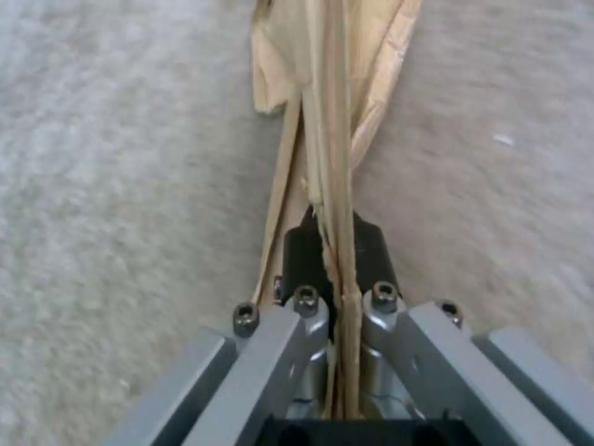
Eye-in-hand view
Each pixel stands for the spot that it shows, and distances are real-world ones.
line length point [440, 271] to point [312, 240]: 5.6 cm
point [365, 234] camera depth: 11.4 cm
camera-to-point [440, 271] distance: 12.5 cm
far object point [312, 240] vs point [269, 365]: Point [312, 240]
